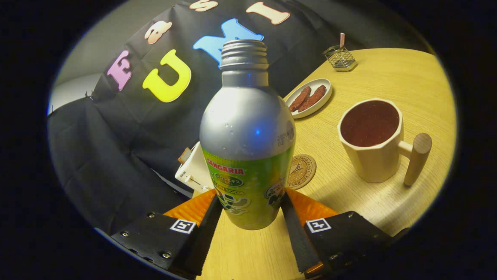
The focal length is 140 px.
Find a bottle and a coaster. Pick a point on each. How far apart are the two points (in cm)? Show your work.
Bottle: at (247, 146), depth ~ 7.2 cm
Coaster: at (301, 171), depth ~ 24.4 cm
Gap in the image plane ~ 11.9 cm
Depth gap = 24.4 - 7.2 = 17.2 cm
Distance = sqrt(gap in the image plane**2 + depth gap**2) = sqrt(11.9**2 + 17.2**2) = 20.9 cm
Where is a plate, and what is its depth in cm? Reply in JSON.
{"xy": [320, 102], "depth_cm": 34.6}
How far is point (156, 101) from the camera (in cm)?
63.4
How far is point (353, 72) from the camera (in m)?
0.341
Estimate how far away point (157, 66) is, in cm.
56.9
